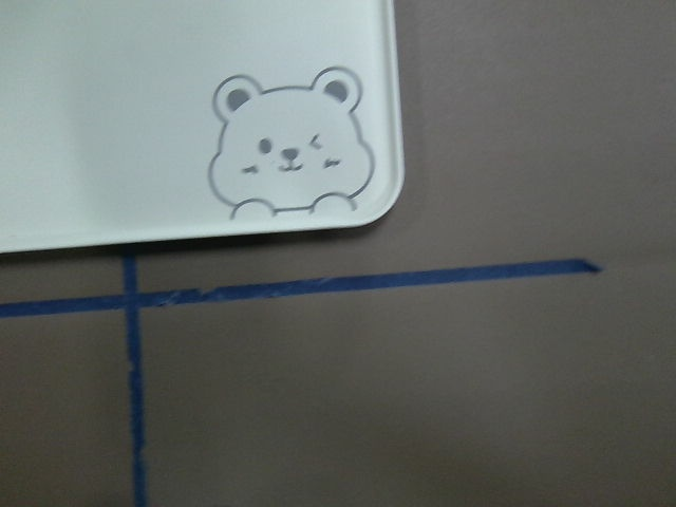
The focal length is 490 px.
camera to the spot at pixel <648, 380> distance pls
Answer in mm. 329 millimetres
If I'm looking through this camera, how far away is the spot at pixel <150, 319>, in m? 0.340 metres
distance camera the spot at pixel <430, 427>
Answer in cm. 33.3 centimetres
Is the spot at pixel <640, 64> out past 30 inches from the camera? no
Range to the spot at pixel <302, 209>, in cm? 33.7 centimetres
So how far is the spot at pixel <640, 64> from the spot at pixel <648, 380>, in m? 0.216 metres
